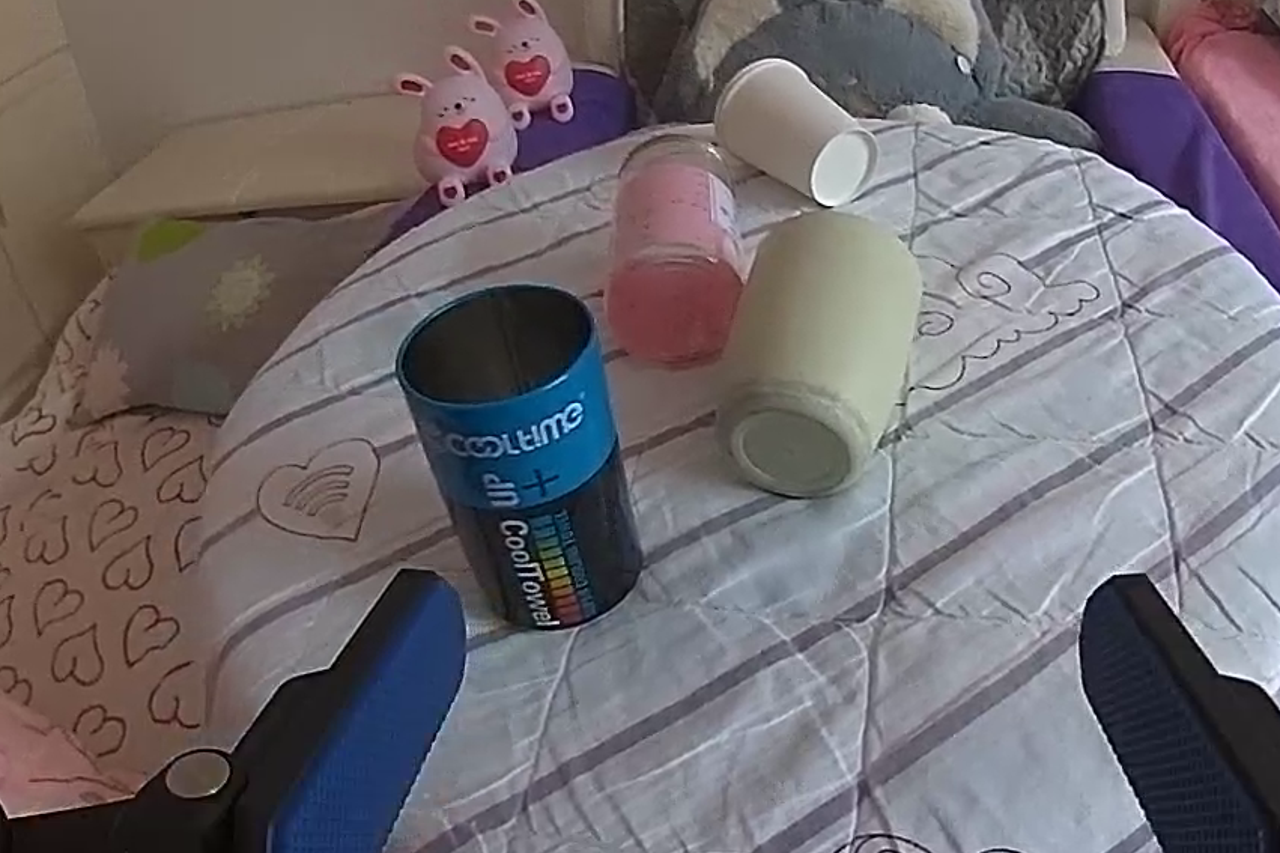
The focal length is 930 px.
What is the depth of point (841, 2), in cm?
109.3
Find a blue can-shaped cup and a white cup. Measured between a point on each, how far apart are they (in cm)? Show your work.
Blue can-shaped cup: pixel (546, 558), depth ≈ 29.3 cm
White cup: pixel (781, 124), depth ≈ 54.9 cm
Difference across the image ≈ 21.9 cm
Depth difference = 54.9 - 29.3 = 25.6 cm
Total distance = sqrt(difference across the image^2 + depth difference^2) = sqrt(21.9^2 + 25.6^2) = 33.7 cm
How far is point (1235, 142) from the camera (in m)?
0.959
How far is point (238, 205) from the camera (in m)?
1.324
